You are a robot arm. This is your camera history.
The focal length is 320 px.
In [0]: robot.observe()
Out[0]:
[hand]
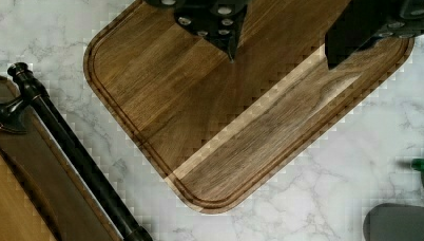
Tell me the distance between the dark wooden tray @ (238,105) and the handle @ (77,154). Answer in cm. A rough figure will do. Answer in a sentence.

The straight-line distance between the dark wooden tray @ (238,105) and the handle @ (77,154) is 21 cm.

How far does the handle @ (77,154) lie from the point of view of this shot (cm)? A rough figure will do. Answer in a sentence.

The handle @ (77,154) appears at a camera distance of 38 cm.

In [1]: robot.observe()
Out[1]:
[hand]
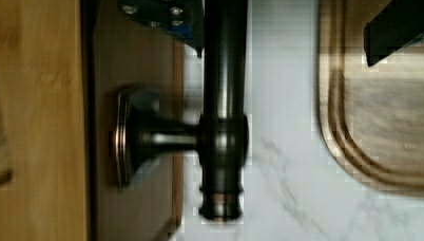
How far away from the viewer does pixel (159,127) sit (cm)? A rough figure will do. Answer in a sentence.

As far as I can tell, pixel (159,127) is 17 cm from the camera.

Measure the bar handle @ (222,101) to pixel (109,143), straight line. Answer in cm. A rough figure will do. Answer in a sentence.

Going straight from the bar handle @ (222,101) to pixel (109,143) covers 6 cm.

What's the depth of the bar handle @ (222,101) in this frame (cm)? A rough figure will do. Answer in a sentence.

The image puts the bar handle @ (222,101) at a depth of 16 cm.

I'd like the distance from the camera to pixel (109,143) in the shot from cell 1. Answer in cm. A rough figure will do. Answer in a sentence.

The z-distance from the camera to pixel (109,143) in the shot from cell 1 is 15 cm.

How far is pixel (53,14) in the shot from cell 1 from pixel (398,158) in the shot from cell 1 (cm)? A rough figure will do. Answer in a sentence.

The segment joining pixel (53,14) in the shot from cell 1 and pixel (398,158) in the shot from cell 1 has a length of 21 cm.

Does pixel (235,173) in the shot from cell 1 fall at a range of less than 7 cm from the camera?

No.

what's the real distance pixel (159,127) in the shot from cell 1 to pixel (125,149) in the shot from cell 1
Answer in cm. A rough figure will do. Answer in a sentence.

In the real scene, pixel (159,127) in the shot from cell 1 and pixel (125,149) in the shot from cell 1 are separated by 2 cm, point to point.

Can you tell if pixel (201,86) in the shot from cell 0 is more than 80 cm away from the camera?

No.

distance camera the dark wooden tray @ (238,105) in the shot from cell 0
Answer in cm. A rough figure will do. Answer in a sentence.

As far as I can tell, the dark wooden tray @ (238,105) in the shot from cell 0 is 44 cm from the camera.

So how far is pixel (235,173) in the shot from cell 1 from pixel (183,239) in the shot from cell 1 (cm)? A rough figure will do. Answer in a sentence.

From pixel (235,173) in the shot from cell 1 to pixel (183,239) in the shot from cell 1 it is 13 cm.

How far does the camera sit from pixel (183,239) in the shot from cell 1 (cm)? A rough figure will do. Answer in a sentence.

The distance from the camera to pixel (183,239) in the shot from cell 1 is 27 cm.

